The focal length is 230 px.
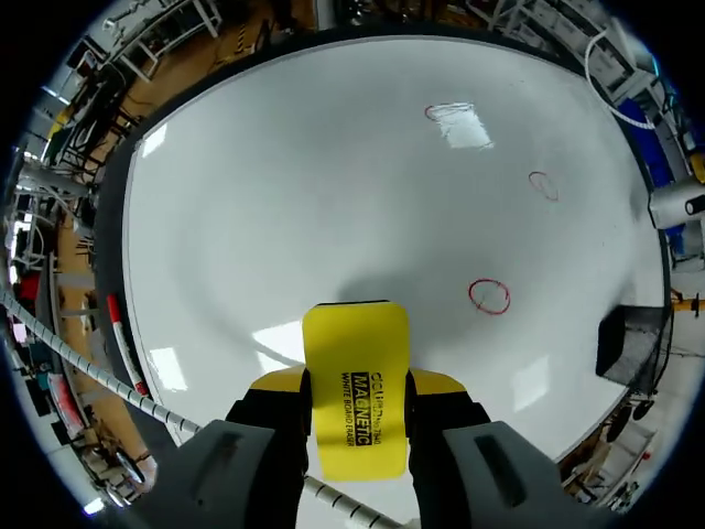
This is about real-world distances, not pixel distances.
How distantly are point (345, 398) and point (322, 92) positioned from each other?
0.24 m

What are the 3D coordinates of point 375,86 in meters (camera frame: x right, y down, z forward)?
(0.016, -0.174, 0.170)

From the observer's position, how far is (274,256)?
161mm

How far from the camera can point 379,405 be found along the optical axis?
8.8cm

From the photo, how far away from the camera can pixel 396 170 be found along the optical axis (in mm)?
163

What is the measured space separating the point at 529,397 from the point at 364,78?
340 mm

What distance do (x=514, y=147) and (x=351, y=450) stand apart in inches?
10.45

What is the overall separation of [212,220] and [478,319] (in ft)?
0.74

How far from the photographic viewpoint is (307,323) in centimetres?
9.4

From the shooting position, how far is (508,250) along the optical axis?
15.6 cm

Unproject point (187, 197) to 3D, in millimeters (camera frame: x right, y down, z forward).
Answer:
(-161, -68, 168)

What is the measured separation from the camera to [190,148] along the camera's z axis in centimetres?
17.3

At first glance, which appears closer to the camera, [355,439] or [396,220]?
[355,439]

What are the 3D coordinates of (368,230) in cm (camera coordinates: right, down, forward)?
(0.7, -2.7, 16.0)

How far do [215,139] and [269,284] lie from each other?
0.16 metres

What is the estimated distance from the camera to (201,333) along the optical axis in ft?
0.52

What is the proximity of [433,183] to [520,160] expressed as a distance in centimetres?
10.2

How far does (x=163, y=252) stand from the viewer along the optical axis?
0.543 ft

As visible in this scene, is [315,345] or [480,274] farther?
[480,274]

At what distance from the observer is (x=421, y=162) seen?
163mm

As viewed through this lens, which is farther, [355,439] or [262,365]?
[262,365]
